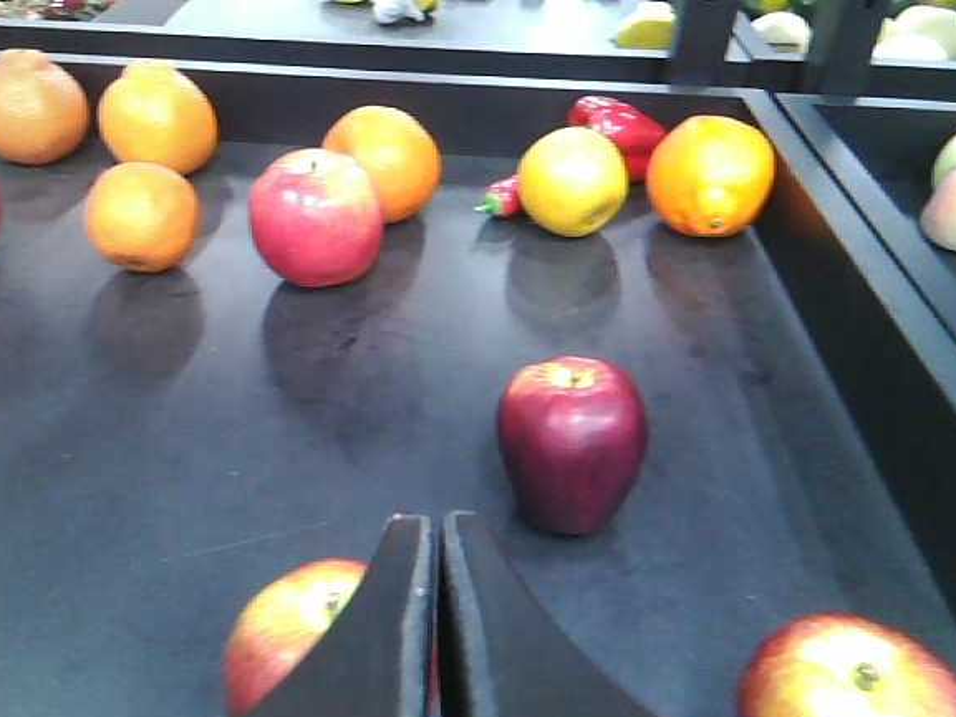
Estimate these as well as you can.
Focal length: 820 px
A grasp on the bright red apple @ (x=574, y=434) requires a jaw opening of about 7.0 cm.
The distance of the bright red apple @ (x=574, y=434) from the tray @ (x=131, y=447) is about 25.3 cm.
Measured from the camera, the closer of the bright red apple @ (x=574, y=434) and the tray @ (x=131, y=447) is the bright red apple.
